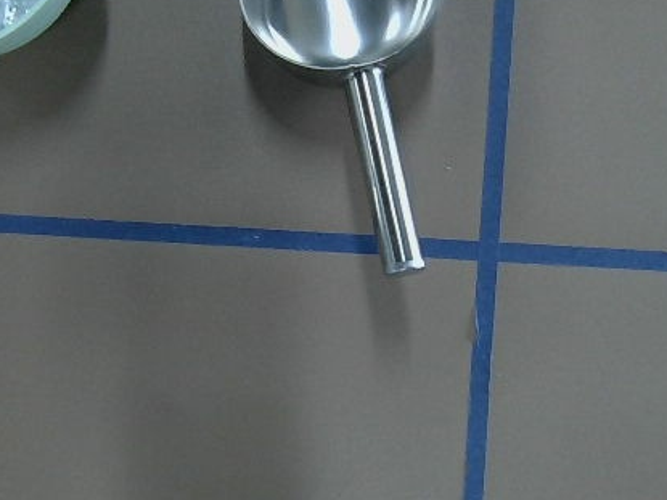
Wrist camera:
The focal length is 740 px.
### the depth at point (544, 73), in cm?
~38.4 cm

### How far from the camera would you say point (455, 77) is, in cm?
~38.5 cm

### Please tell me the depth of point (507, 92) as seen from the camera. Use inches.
~15.1 in

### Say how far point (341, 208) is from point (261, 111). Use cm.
~6.5 cm

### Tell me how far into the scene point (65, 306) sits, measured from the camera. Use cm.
~38.2 cm

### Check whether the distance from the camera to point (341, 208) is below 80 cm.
Yes

